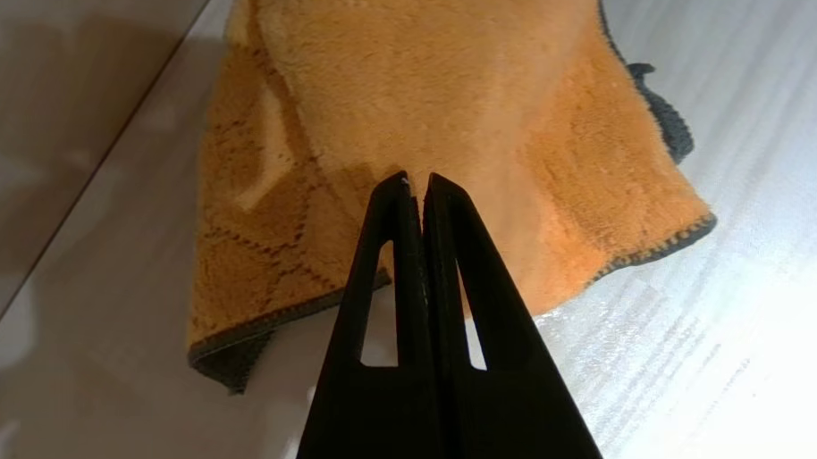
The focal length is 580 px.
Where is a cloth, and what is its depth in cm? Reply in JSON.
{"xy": [435, 93], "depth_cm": 14.5}
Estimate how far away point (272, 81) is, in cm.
17.7
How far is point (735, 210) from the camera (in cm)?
21.7
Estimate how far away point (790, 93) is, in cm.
21.7
